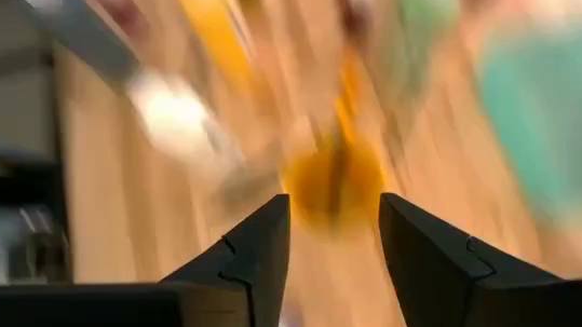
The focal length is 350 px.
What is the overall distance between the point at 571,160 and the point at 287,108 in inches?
12.33

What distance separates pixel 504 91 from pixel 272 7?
306 mm

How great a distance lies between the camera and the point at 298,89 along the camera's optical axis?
1.374 feet

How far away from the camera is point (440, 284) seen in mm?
70

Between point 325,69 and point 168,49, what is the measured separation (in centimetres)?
20.7

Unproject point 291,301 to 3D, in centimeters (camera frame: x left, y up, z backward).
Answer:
(-0.1, -13.6, -35.2)

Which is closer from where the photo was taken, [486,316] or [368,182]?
[486,316]

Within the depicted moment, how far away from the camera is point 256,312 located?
63 mm

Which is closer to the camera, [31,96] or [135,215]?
[135,215]

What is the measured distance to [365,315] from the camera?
0.339 metres

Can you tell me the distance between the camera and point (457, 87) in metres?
0.394

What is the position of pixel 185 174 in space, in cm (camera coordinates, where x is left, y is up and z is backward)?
(11.9, -1.2, -40.5)

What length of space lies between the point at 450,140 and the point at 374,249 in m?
0.147

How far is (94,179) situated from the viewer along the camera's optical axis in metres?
0.418

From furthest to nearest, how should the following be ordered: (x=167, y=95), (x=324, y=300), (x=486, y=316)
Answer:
(x=324, y=300) > (x=167, y=95) > (x=486, y=316)

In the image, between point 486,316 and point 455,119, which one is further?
point 455,119

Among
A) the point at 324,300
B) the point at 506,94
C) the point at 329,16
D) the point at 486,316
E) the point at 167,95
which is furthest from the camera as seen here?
the point at 329,16

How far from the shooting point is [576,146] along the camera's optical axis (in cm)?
35.7

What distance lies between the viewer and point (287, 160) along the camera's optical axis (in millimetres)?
393

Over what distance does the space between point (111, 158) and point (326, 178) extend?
25.4 centimetres

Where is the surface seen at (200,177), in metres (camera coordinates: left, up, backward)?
(0.102, -0.015, -0.403)

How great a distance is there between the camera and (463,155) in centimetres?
37.1

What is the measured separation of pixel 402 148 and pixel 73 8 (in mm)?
355
